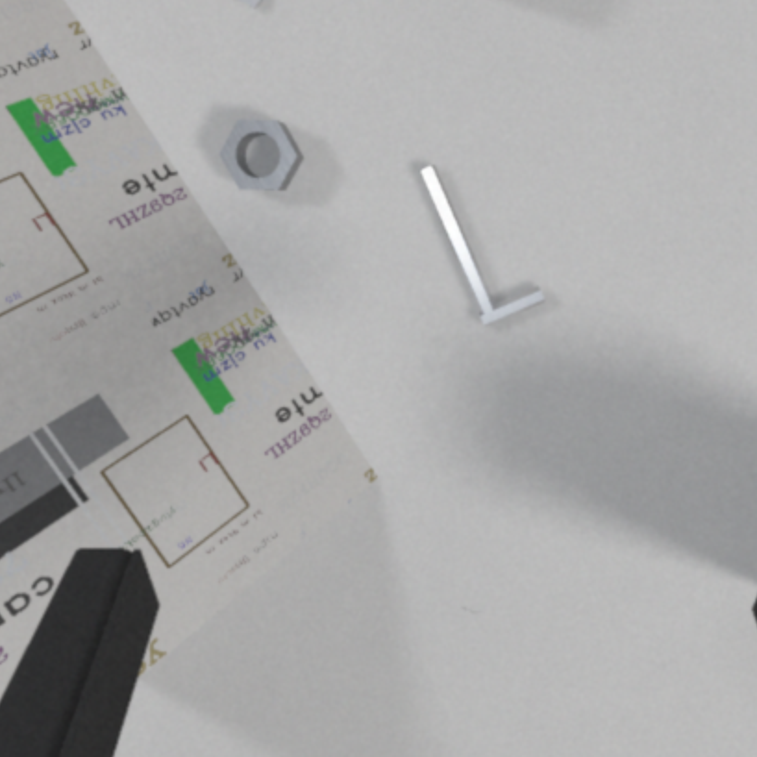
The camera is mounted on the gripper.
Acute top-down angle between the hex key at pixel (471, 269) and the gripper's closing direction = 66 degrees
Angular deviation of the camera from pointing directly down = 14 degrees
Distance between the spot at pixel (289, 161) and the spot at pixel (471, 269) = 5.0cm
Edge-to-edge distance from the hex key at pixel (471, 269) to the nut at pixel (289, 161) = 2.8cm
